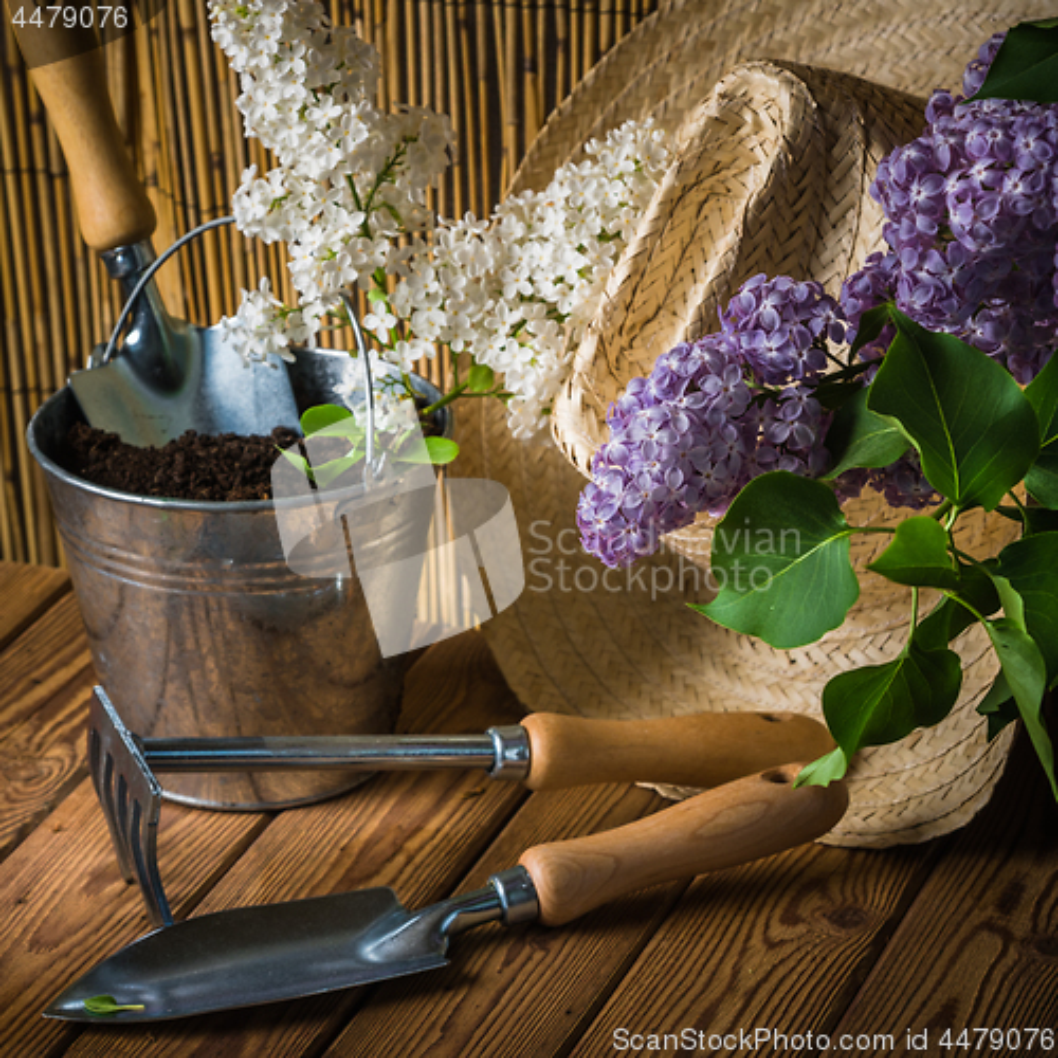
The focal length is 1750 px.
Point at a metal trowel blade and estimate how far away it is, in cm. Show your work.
Pixel: (261, 957)
Edges: (45, 1012), (443, 927)
Size in the image = √((443 − 45)² + (1012 − 927)²) = 407 px
Actual size ≈ 14.2 cm
Distance from the camera = focal length × actual size ÷ size in the image = 1750 × 14.2 ÷ 407 = 61.1 cm
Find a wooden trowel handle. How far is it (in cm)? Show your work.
Pixel: (684, 841)
Edges: (536, 887), (845, 790)
Size in the image = √((845 − 536)² + (887 − 790)²) = 324 px
Actual size ≈ 11.7 cm
Distance from the camera = focal length × actual size ÷ size in the image = 1750 × 11.7 ÷ 324 = 63.2 cm
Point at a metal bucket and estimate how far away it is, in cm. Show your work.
Pixel: (223, 614)
Edges: (45, 403), (362, 779)
Size in the image = √((362 − 45)² + (779 − 403)²) = 492 px
Actual size ≈ 19.5 cm
Distance from the camera = focal length × actual size ÷ size in the image = 1750 × 19.5 ÷ 492 = 69.4 cm
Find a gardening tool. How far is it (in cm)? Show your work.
Pixel: (426, 934)
Edges: (51, 1010), (845, 800)
Size in the image = √((845 − 51)² + (1010 − 800)²) = 821 px
Actual size ≈ 29.2 cm
Distance from the camera = focal length × actual size ÷ size in the image = 1750 × 29.2 ÷ 821 = 62.2 cm
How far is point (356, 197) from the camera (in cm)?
67.7
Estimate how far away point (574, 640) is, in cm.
77.8
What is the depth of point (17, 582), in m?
0.858
